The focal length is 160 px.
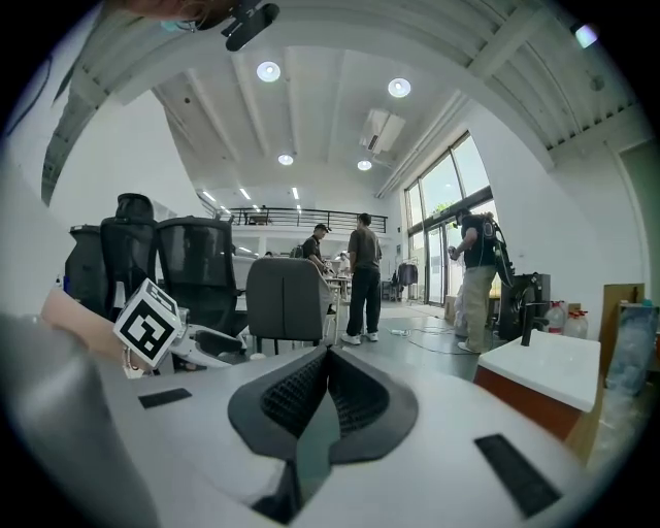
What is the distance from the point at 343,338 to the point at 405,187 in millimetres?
6092

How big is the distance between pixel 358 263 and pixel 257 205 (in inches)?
253.69

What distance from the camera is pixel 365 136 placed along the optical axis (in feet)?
12.956

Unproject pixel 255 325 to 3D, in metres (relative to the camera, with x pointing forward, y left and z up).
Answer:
(0.744, 0.397, -0.310)

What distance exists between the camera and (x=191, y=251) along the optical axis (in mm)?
627

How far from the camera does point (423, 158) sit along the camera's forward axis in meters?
3.874

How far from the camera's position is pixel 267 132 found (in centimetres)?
445.9

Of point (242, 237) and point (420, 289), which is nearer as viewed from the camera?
point (420, 289)

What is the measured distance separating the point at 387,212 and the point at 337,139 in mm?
3689

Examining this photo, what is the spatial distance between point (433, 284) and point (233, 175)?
349.43 inches

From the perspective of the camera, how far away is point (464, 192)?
2.957 m

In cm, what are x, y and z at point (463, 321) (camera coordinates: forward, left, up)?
(170.0, -184.2, -75.8)

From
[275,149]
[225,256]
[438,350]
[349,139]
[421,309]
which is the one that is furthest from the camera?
[275,149]

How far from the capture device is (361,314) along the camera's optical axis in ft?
5.725

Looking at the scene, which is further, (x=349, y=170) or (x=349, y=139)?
(x=349, y=170)

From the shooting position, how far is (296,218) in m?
6.399

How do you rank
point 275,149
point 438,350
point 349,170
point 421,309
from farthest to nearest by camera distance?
point 349,170 → point 275,149 → point 421,309 → point 438,350

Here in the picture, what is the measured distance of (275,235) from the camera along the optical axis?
19.610 ft

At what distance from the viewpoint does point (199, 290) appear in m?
0.683

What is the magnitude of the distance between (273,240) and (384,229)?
4852mm

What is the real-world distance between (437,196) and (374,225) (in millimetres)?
2959

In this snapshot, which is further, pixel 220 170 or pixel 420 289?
pixel 220 170

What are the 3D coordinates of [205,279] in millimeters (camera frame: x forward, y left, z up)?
(688, 657, -70)
